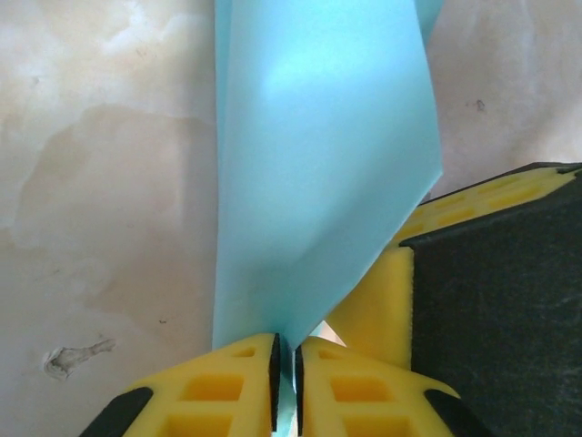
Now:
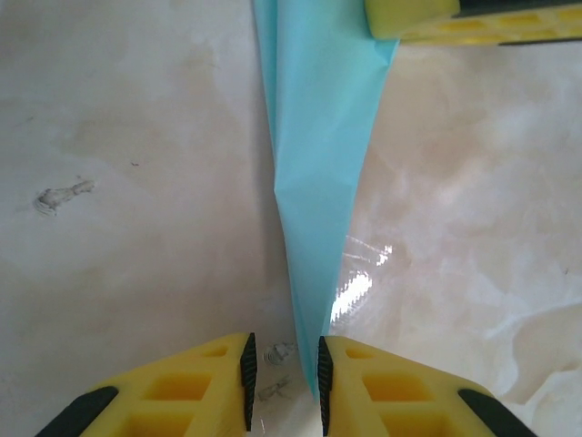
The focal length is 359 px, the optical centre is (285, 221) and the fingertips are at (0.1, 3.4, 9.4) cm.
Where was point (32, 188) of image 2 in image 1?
[46, 349]
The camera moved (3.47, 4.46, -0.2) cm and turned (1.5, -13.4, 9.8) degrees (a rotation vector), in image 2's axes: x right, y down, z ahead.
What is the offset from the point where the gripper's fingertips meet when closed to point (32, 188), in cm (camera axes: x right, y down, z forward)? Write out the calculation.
Same point in image 1: (46, 349)
Lens distortion: small
Corrected for the turn = (46, 349) rotated by (-1.5, 13.4, -9.8) degrees = (173, 374)
Disparity in y = 374 − 188 = 186 px
Pixels from centre = 374 − 221 = 153 px
Depth = (focal length × move down − pixels from centre × move ahead) ÷ disparity = (359 × 4.46 − 153 × (-0.2)) ÷ 186 = (1601.14 − (-30.6)) ÷ 186 = 1631.74 ÷ 186 = 8.8 cm
Right of the camera = (x − centre x) × depth ÷ focal length = (32 − 285) × 8.8 ÷ 359 = -6.2 cm
Down from the camera = (y − centre y) × depth ÷ focal length = (188 − 221) × 8.8 ÷ 359 = -0.8 cm
From the fingertips = (right, down, depth) − fingertips = (-6.2, -0.8, 8.8) − (0.1, 3.4, 9.4) = (-6.3, -4.2, -0.6) cm
Would closing now pinch that exact spot? no
